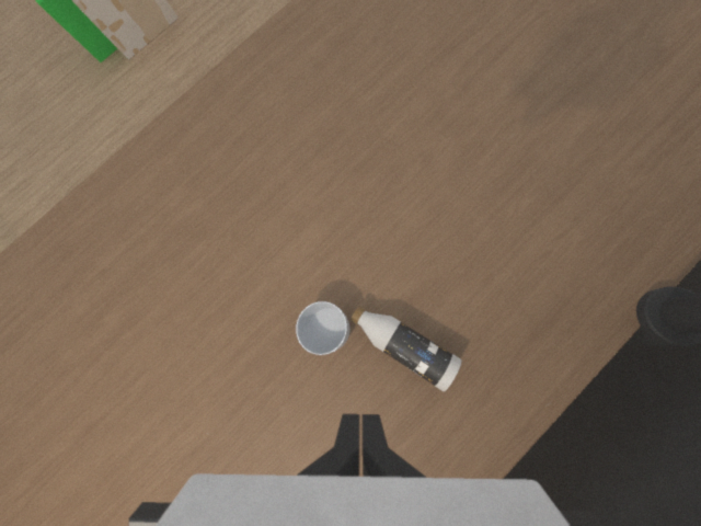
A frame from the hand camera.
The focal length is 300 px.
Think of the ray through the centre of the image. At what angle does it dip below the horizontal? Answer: 72°
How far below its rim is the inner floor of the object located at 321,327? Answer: 0.050 m
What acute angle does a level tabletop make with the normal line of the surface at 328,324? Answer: 90°
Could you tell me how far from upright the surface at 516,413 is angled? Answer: 90°
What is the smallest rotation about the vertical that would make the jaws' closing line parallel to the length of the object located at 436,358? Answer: 33°
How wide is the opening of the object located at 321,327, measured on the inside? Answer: 0.083 m
